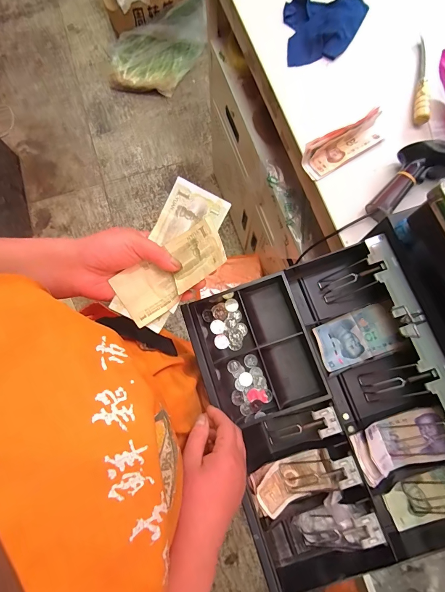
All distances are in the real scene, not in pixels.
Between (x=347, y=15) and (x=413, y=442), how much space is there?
0.76m

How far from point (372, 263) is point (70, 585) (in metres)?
0.43

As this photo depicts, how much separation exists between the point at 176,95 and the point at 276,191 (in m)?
1.21

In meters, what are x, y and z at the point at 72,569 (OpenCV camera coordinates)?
(-0.073, 0.133, 0.152)

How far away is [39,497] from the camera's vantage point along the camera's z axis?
15.5 centimetres

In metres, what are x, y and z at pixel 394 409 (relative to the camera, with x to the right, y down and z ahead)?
(0.234, 0.156, 0.427)

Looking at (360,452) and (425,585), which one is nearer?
(360,452)

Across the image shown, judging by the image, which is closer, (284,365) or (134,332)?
(134,332)

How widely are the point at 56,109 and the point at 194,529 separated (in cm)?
193.9

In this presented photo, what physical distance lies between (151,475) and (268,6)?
837 millimetres

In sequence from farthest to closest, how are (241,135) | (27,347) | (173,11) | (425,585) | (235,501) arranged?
(173,11)
(241,135)
(425,585)
(235,501)
(27,347)

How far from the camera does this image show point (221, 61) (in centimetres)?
87.9

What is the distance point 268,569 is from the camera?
367 millimetres

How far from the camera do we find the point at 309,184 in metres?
0.57

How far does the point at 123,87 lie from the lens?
1649mm

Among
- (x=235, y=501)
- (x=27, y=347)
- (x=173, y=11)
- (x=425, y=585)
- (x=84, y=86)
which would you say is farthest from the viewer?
(x=84, y=86)

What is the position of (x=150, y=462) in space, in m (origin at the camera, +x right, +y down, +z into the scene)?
(-0.046, 0.107, 0.200)

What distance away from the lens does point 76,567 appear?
0.502 feet

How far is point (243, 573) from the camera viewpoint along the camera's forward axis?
1.13 metres

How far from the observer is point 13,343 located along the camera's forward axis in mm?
180

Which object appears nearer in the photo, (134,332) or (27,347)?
(27,347)

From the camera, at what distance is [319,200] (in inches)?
22.12

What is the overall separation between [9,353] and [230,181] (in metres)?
1.28
